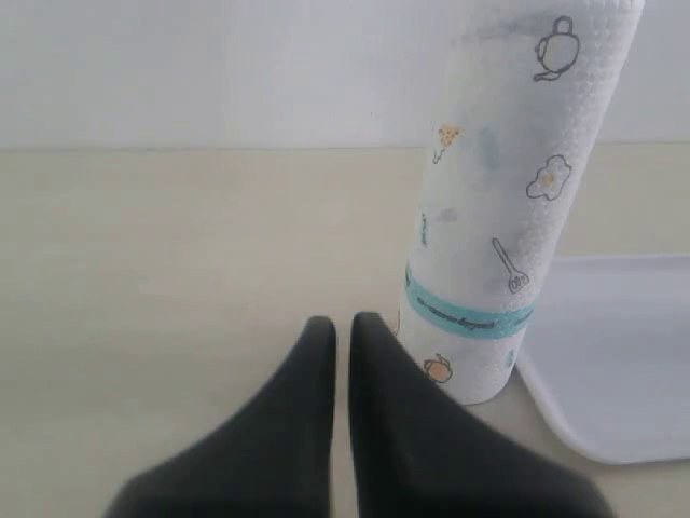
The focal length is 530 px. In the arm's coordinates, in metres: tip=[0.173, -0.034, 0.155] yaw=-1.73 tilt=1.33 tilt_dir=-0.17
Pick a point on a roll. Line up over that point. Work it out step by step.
Roll: at (507, 206)
Spot straight below the gripper: below the picture
Error right in the picture: about 0.081 m
Error up in the picture: about 0.143 m
Picture right, in the arm's axes = (cos(yaw), sin(yaw)) = (cos(-1.73), sin(-1.73)) = (-0.159, -0.987)
Picture up, in the arm's axes = (-sin(yaw), cos(yaw)) = (0.987, -0.159)
Move = error right * picture right + error up * picture up = 0.081 * (-0.159, -0.987) + 0.143 * (0.987, -0.159) = (0.128, -0.103) m
Target = tip + move = (0.173, -0.034) + (0.128, -0.103) = (0.301, -0.137) m
Distance to move = sqrt(0.128^2 + (-0.103)^2) = 0.164 m
Already lined up (within 0.02 m)? 0.164 >= 0.02, so no
